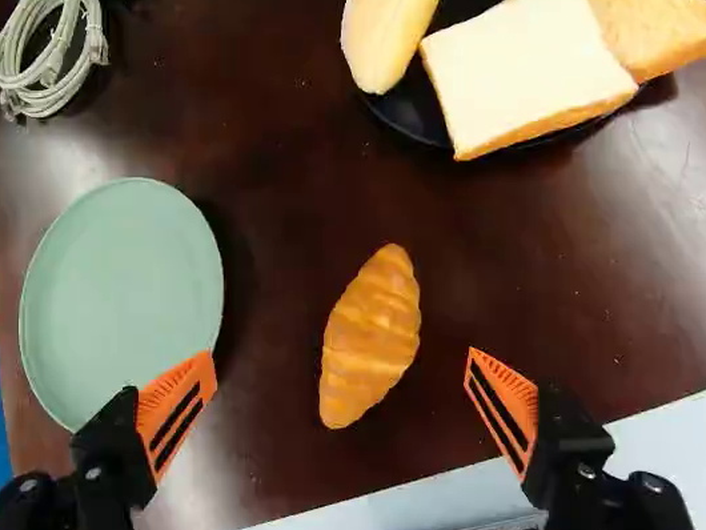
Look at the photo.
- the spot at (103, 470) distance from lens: 9.3 cm
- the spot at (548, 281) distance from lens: 23.9 cm
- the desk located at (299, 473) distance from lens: 24.7 cm
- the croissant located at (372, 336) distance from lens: 21.2 cm
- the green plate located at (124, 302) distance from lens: 31.0 cm
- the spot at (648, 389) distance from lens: 21.2 cm
